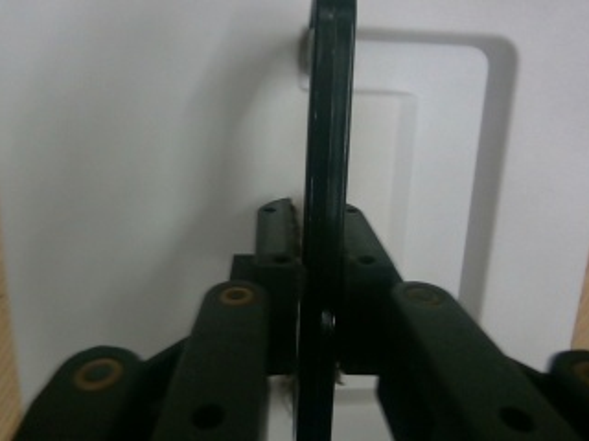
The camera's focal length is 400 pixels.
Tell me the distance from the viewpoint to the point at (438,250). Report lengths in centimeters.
12.7 centimeters.

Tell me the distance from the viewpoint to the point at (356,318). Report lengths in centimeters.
7.9 centimeters.

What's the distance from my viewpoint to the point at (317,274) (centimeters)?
8.0 centimeters.

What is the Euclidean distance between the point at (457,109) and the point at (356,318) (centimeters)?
7.4 centimeters.

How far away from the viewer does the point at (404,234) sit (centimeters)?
12.5 centimeters.

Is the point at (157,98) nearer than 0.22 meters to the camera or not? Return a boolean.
True

